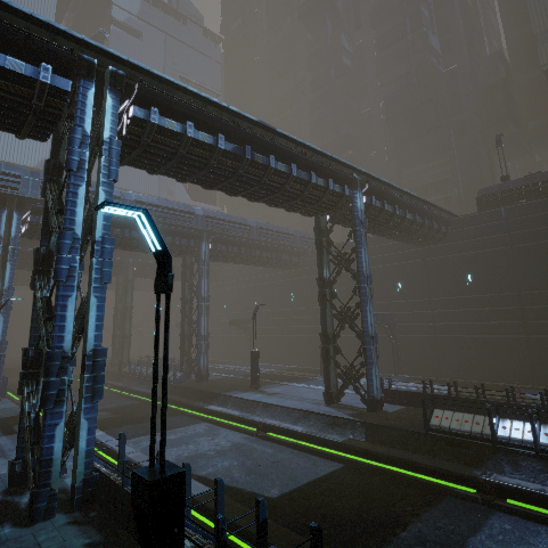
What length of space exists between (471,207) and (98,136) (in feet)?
136

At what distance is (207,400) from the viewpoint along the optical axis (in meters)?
24.5

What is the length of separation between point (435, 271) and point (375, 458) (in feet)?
62.5

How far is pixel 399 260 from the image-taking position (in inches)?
1238

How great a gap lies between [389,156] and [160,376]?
1584 inches

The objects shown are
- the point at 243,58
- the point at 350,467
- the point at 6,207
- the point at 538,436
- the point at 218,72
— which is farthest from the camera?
the point at 243,58

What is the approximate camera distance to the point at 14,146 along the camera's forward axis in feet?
139

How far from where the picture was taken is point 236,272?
47.6 m

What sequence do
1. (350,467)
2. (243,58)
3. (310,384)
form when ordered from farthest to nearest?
(243,58)
(310,384)
(350,467)

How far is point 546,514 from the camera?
10.5m

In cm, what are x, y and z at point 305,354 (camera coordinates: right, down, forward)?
(321, 812, 3847)

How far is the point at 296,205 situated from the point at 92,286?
11379 millimetres

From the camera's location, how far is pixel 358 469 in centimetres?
1424

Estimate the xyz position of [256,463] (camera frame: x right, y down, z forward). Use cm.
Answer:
(-70, 735, 1507)

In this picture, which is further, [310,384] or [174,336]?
[174,336]

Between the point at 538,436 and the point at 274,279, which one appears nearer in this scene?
the point at 538,436

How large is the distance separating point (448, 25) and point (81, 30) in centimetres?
5911

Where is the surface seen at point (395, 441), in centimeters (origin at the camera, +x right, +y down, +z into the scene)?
(481, 656, 1531)

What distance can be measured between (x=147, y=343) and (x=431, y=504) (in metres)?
59.2

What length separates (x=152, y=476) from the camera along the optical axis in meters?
4.35

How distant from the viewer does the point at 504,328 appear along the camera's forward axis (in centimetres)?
2580

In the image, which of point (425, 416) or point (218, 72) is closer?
point (425, 416)

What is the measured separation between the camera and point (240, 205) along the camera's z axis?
68403 mm
